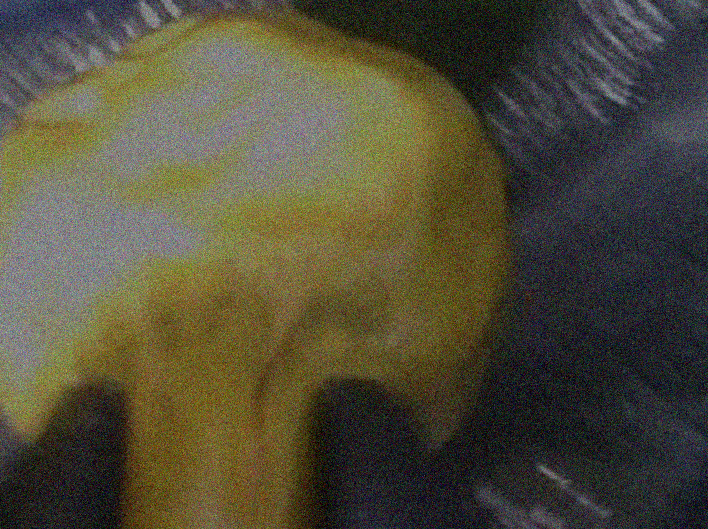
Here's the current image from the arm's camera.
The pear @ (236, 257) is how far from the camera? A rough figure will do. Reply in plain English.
I'd say 11 centimeters.

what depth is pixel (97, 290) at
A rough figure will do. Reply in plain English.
Somewhere near 11 centimeters.

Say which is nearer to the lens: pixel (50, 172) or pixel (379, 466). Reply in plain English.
Pixel (379, 466) is the nearer one.

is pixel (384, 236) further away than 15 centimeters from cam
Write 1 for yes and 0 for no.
0

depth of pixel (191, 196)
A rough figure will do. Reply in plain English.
About 12 centimeters from the camera.

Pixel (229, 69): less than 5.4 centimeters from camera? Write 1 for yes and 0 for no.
0

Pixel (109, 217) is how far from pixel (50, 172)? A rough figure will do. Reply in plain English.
approx 1 centimeter

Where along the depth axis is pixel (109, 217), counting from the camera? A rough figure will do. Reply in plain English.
Approximately 12 centimeters.

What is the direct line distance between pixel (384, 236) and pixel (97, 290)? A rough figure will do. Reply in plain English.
Straight line: 3 centimeters.

